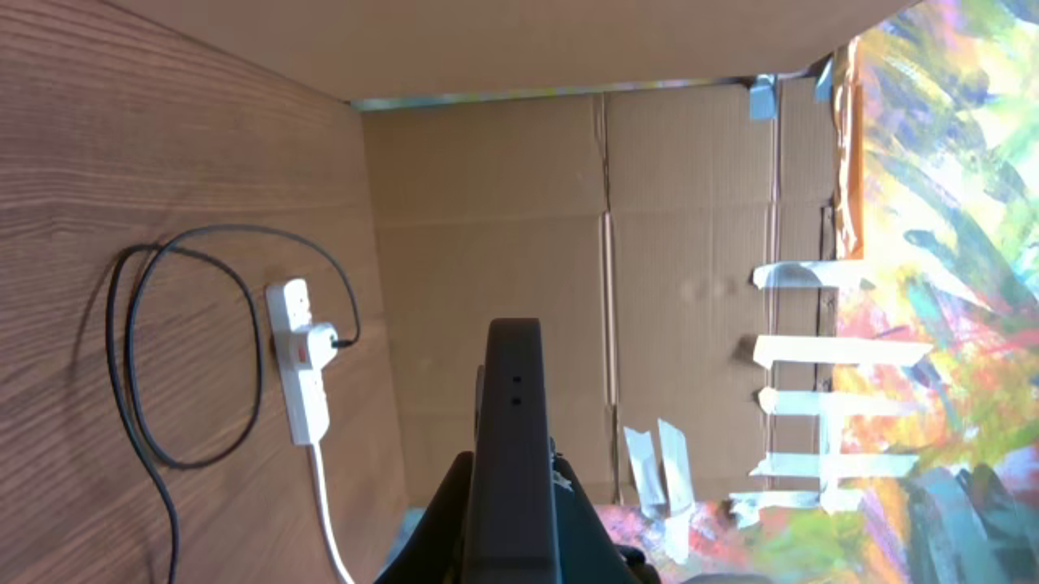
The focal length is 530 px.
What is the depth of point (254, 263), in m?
0.59
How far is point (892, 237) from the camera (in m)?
0.95
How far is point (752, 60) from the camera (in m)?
0.78
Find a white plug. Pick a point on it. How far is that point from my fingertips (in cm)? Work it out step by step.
Where the fingertips would meet: pixel (515, 479), depth: about 9.5 cm
White plug: pixel (304, 349), depth: about 61.3 cm
Forward = object depth - fingertip depth = 61.3 - 9.5 = 51.8 cm
Right of the fingertips: about -25.1 cm
Down from the fingertips: about 3.2 cm
Total distance = sqrt(forward^2 + right^2 + down^2) = sqrt(51.8^2 + (-25.1)^2 + 3.2^2) = 57.6 cm
